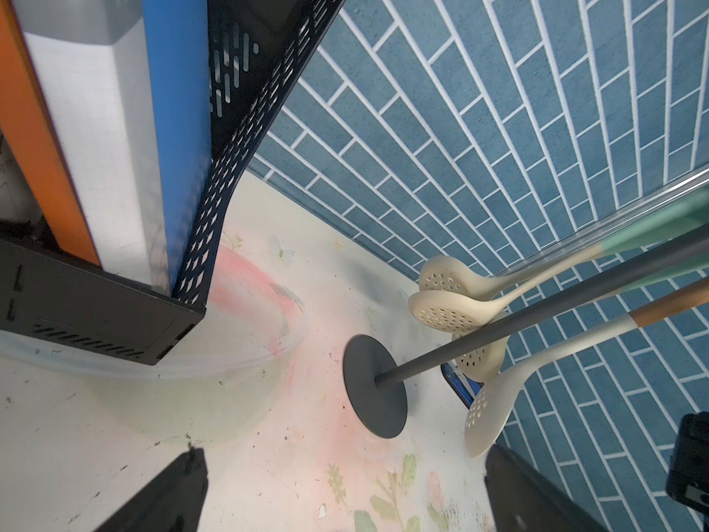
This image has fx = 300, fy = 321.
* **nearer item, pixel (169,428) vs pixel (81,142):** pixel (81,142)
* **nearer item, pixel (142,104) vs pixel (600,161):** pixel (142,104)
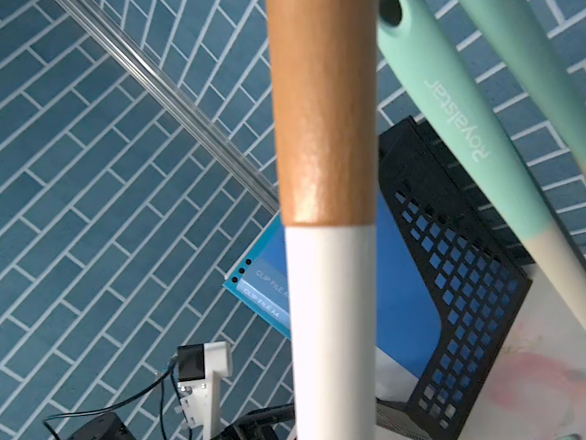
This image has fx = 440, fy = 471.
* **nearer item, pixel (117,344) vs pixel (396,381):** pixel (396,381)
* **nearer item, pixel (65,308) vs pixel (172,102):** pixel (65,308)
